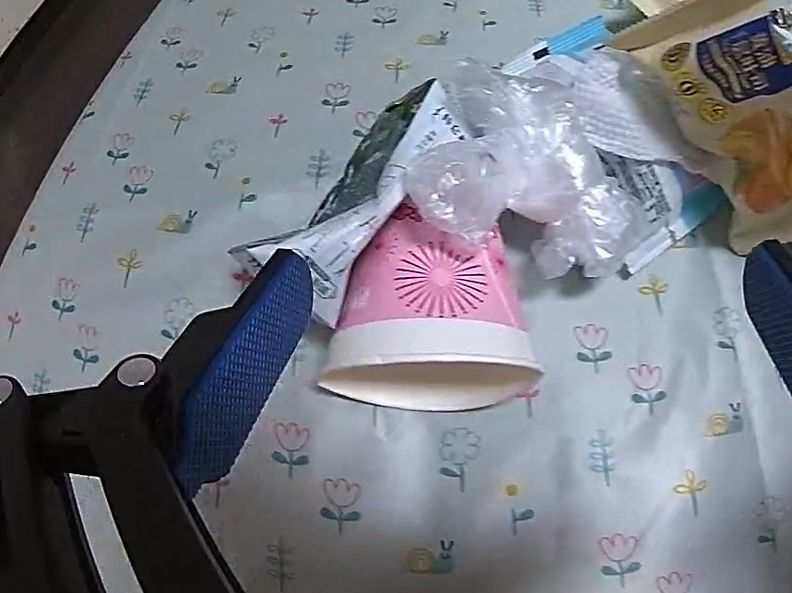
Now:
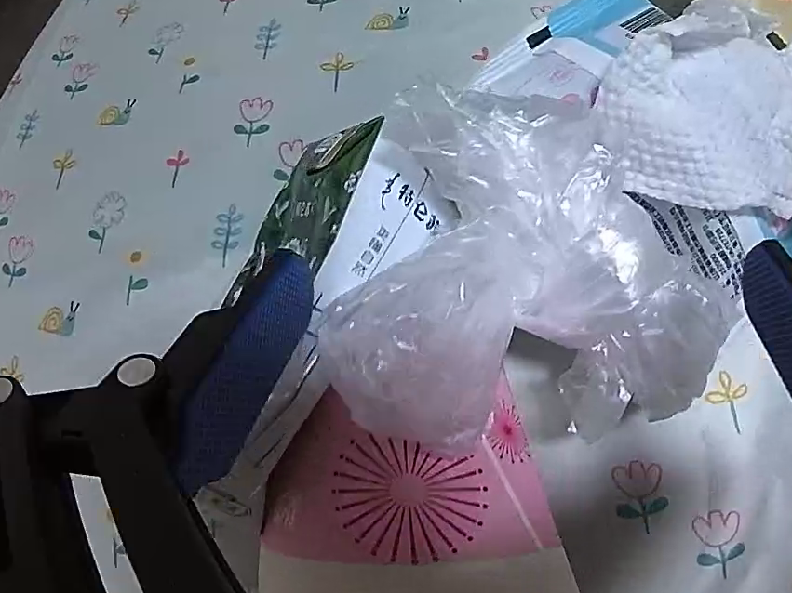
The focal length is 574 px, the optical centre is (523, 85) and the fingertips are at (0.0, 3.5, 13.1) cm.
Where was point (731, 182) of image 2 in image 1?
[655, 144]
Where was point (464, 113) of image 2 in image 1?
[495, 77]
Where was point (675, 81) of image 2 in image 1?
[624, 81]
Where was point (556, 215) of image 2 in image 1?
[541, 137]
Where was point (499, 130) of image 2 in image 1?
[513, 90]
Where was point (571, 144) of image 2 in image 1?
[554, 102]
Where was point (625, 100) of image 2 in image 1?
[590, 88]
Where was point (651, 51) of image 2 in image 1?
[610, 61]
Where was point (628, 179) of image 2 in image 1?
[587, 135]
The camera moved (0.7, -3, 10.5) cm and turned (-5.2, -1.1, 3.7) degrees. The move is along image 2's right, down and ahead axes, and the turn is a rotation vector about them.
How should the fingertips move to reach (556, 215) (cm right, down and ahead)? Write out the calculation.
In image 1: (541, 137)
Lens distortion: small
With the camera's turn undone = (541, 137) rotated by (5.2, 1.1, -3.7) degrees = (554, 83)
Shift in y = 83 − 215 = -132 px
Pixels from centre = 83 − 85 = -2 px
Depth = (focal length × move down − pixels from centre × move ahead) / shift = (574 × (-3) − (-2) × 10.5) / (-132) = (-1722 − (-21)) / (-132) = -1701 / (-132) = 12.9 cm
Right of the camera = (x − centre x) × depth / focal length = (556 − 523) × 12.9 / 574 = 0.7 cm
Down from the camera = (y − centre y) × depth / focal length = (215 − 85) × 12.9 / 574 = 2.9 cm
From the fingertips = (right, down, depth) − fingertips = (0.7, 2.9, 12.9) − (0.0, 3.5, 13.1) = (0.7, -0.6, -0.2) cm
Would the fingertips close on that exact spot? yes
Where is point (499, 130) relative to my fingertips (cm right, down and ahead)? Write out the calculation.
In image 1: (513, 90)
Lens distortion: small
With the camera's turn undone = (513, 90) rotated by (5.2, 1.1, -3.7) degrees = (523, 38)
Shift in y = 38 − 130 = -92 px
Pixels from centre = 38 − 85 = -47 px
Depth = (focal length × move down − pixels from centre × move ahead) / shift = (574 × (-3) − (-47) × 10.5) / (-92) = (-1722 − (-493.5)) / (-92) = -1228.5 / (-92) = 13.4 cm
Right of the camera = (x − centre x) × depth / focal length = (499 − 523) × 13.4 / 574 = -0.6 cm
Down from the camera = (y − centre y) × depth / focal length = (130 − 85) × 13.4 / 574 = 1.1 cm
From the fingertips = (right, down, depth) − fingertips = (-0.6, 1.1, 13.4) − (0.0, 3.5, 13.1) = (-0.6, -2.4, 0.3) cm
Would the fingertips close on that exact spot? no
